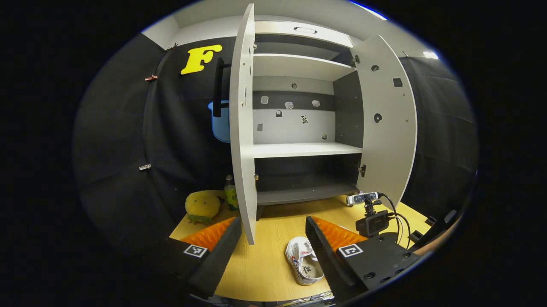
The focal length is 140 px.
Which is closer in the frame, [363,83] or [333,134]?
[363,83]

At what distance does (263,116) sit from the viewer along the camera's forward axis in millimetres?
705

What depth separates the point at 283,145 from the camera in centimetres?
65.7

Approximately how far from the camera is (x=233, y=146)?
0.211 meters

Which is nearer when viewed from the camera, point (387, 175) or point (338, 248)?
point (338, 248)

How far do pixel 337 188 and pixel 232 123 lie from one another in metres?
0.526

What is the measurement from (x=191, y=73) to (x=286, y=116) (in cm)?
74.4

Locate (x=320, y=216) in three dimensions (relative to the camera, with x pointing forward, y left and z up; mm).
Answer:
(514, -214, -309)

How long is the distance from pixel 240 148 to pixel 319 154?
34.0 centimetres

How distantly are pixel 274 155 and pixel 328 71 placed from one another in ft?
1.818

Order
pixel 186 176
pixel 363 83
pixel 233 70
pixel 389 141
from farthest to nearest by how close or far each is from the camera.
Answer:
1. pixel 186 176
2. pixel 363 83
3. pixel 389 141
4. pixel 233 70

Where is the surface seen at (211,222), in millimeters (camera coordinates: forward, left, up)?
(482, 260, -332)

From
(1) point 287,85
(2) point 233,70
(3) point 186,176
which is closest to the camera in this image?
(2) point 233,70

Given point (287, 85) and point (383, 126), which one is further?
point (287, 85)

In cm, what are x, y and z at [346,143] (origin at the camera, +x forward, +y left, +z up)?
(62.8, -38.6, 6.6)

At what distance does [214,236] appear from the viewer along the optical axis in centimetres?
9.9

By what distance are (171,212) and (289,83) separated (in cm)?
131.9

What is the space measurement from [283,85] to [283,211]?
0.748 meters

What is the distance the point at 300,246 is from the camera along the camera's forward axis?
1.091 ft

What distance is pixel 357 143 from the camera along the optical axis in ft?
1.779

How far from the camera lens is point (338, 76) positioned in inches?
22.10

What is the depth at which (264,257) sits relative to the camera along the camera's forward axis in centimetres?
31.9

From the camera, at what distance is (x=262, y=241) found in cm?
39.4
